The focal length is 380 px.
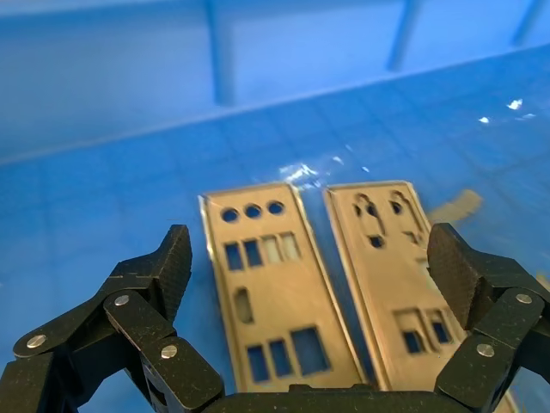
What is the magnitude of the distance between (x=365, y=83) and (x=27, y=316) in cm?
23.6

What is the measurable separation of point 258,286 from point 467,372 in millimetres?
99

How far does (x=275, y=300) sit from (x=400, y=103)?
167 millimetres

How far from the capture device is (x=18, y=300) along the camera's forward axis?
0.154 metres

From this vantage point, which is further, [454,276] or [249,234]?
[249,234]

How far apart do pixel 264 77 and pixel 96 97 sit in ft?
0.303

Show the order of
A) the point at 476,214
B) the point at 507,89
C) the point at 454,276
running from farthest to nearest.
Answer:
1. the point at 507,89
2. the point at 476,214
3. the point at 454,276

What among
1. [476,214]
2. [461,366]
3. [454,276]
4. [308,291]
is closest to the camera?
[461,366]

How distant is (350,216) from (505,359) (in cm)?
11.1

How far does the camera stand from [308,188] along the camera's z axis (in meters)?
0.202

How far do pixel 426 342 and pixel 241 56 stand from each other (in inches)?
6.65

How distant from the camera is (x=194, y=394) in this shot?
0.074 m

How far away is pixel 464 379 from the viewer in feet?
0.243

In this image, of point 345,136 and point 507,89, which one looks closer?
point 345,136

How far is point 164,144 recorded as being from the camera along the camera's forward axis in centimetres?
21.3

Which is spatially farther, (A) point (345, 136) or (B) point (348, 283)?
(A) point (345, 136)

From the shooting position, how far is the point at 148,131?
0.216m

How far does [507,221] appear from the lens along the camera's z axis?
197mm

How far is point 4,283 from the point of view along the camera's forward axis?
15.8 centimetres

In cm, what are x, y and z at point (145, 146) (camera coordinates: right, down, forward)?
(-7.2, -3.3, 21.1)

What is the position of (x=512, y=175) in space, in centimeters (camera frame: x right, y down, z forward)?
(14.2, -1.8, 21.8)

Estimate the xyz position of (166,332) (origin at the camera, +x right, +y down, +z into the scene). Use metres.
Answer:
(-0.027, 0.031, 0.092)

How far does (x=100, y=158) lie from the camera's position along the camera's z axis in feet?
0.666
